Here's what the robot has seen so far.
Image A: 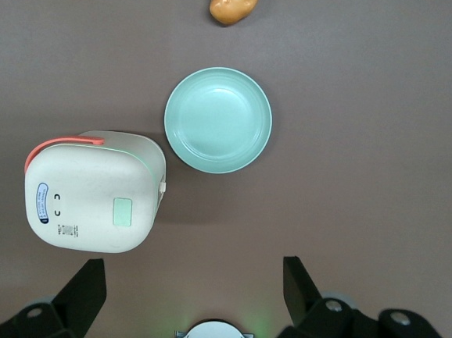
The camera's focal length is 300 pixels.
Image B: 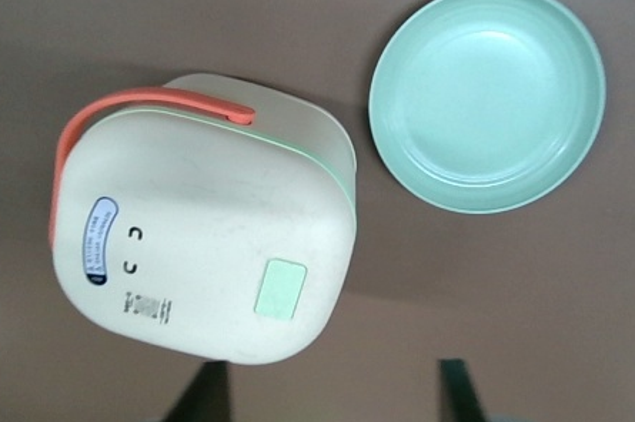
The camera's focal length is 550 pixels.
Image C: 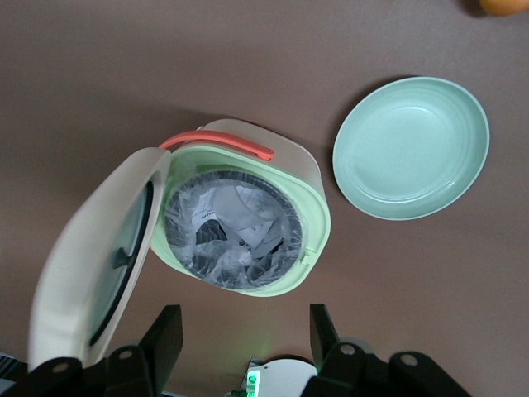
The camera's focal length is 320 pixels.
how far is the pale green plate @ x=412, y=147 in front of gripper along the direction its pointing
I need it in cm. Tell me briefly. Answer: Roughly 29.6 cm ahead of the tips.
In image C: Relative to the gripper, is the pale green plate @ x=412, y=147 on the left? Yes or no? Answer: no
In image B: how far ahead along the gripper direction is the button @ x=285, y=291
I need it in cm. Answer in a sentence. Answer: That'd be 19.2 cm.
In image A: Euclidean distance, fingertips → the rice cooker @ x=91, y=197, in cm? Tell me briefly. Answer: My estimate: 32.0 cm.
